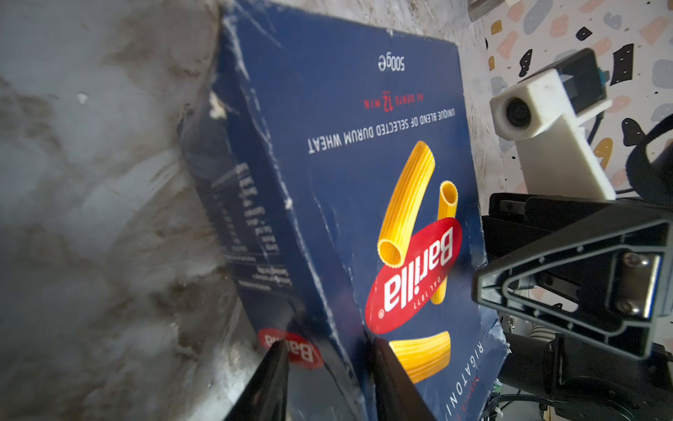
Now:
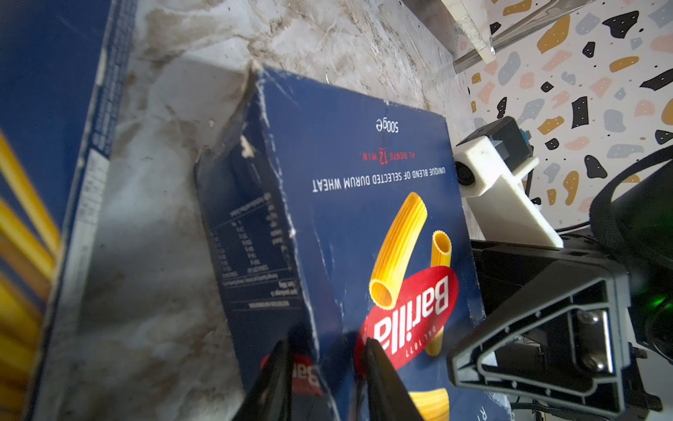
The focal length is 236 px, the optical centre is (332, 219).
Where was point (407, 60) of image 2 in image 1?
[405, 3]
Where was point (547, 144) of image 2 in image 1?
hidden
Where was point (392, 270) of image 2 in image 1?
moved
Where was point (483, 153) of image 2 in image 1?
moved
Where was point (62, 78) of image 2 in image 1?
out of view
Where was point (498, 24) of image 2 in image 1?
out of view
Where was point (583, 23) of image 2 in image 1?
out of view
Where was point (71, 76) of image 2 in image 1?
out of view
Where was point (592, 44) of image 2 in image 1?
out of view
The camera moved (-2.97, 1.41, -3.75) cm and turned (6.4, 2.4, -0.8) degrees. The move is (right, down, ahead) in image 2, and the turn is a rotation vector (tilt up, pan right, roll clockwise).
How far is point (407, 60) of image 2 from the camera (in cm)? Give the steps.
Same point in image 1: (405, 3)
Lens distortion: small, but non-square pixels can throw off triangulation
Estimated depth ≈ 31.0 cm
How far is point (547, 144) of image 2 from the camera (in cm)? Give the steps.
Same point in image 1: hidden, so can't triangulate
Estimated depth ≈ 51.4 cm
